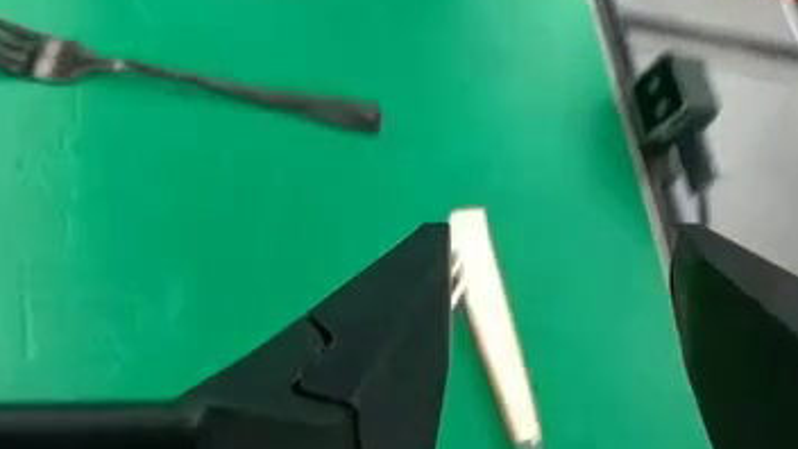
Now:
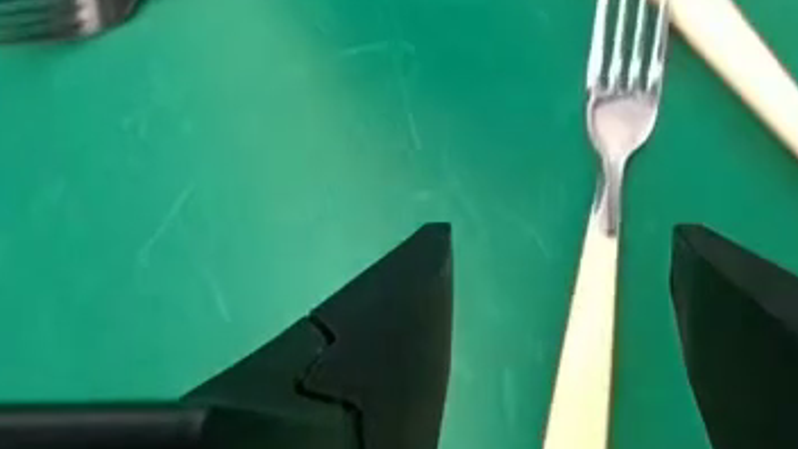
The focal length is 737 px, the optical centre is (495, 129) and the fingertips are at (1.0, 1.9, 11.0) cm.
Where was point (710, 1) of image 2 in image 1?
[494, 297]
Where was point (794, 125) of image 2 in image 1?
[514, 401]
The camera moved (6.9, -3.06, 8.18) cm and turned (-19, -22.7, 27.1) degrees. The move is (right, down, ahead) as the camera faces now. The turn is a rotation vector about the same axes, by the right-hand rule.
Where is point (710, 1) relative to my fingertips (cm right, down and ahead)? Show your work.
Same point in image 1: (494, 297)
Lens distortion: small
With the camera's turn undone = (494, 297) rotated by (19, 22.7, -27.1) degrees = (816, -33)
Parallax in x = 816 - 710 = 106 px
Pixels from centre = 816 - 495 = 321 px
Depth = (focal length × move right - pixels from centre × move ahead) / parallax = (737 × 6.9 - 321 × 8.18) / 106 = (5085.3 - 2625.78) / 106 = 2459.52 / 106 = 23.2 cm
Right of the camera = (x - centre x) × depth / focal length = (710 - 495) × 23.2 / 737 = 6.8 cm
Down from the camera = (y - centre y) × depth / focal length = (1 - 129) × 23.2 / 737 = -4.0 cm
Offset = (right, down, depth) - fingertips = (6.8, -4.0, 23.2) - (1.0, 1.9, 11.0) = (5.8, -5.9, 12.2) cm
Would closing now pinch that exact spot? no
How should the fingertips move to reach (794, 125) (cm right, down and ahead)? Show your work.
Same point in image 1: (514, 401)
Lens distortion: small
With the camera's turn undone = (514, 401) rotated by (19, 22.7, -27.1) degrees = (883, 55)
Parallax in x = 883 - 794 = 89 px
Pixels from centre = 883 - 495 = 388 px
Depth = (focal length × move right - pixels from centre × move ahead) / parallax = (737 × 6.9 - 388 × 8.18) / 89 = (5085.3 - 3173.84) / 89 = 1911.46 / 89 = 21.5 cm
Right of the camera = (x - centre x) × depth / focal length = (794 - 495) × 21.5 / 737 = 8.7 cm
Down from the camera = (y - centre y) × depth / focal length = (125 - 129) × 21.5 / 737 = -0.1 cm
Offset = (right, down, depth) - fingertips = (8.7, -0.1, 21.5) - (1.0, 1.9, 11.0) = (7.7, -2.0, 10.5) cm
Would closing now pinch that exact spot? no
